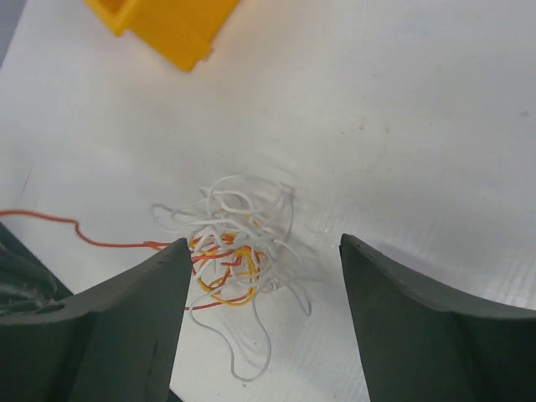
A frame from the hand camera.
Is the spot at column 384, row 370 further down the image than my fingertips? Yes.
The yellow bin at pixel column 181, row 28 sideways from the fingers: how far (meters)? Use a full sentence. In the left-right direction, the yellow bin at pixel column 181, row 28 is displaced from the claw by 0.069 m to the left.
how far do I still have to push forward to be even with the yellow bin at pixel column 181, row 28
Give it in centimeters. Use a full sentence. Only counting the approach direction, the yellow bin at pixel column 181, row 28 is forward of the fingertip plane by 19.2 cm.
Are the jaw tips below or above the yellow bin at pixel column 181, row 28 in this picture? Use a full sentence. In the picture, the jaw tips are below the yellow bin at pixel column 181, row 28.
